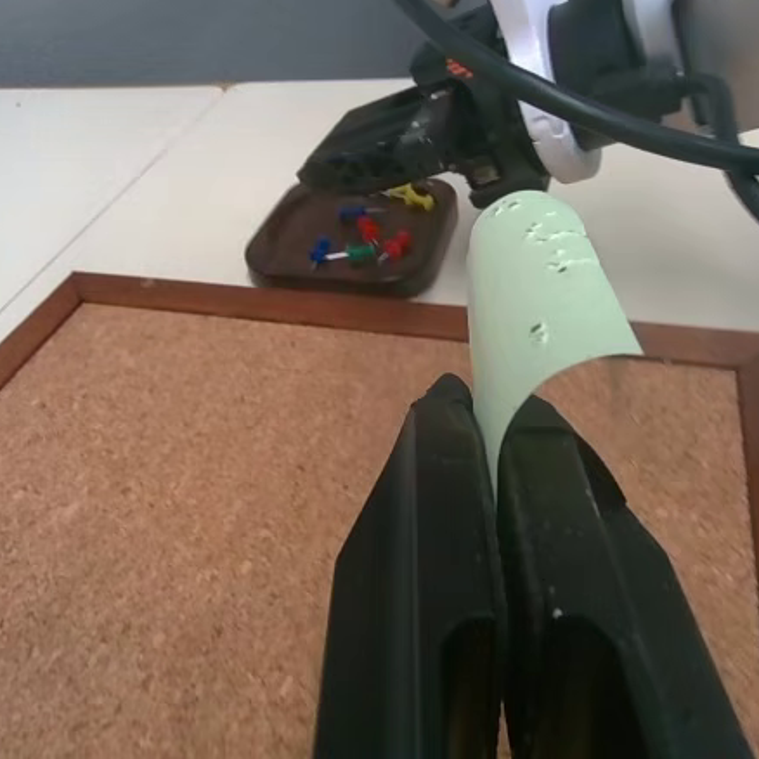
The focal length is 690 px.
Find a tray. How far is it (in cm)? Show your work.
Position in the image: (281, 250)
Edge pixels: (252, 238), (451, 238)
Size in pixels = 451 − 252 = 199 px
Actual size ≈ 9.4 cm
Depth = focal length × actual size / size in pixels = 690 × 9.4 / 199 = 32.6 cm
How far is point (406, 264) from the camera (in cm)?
29.6
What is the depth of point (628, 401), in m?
0.22
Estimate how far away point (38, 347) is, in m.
0.27
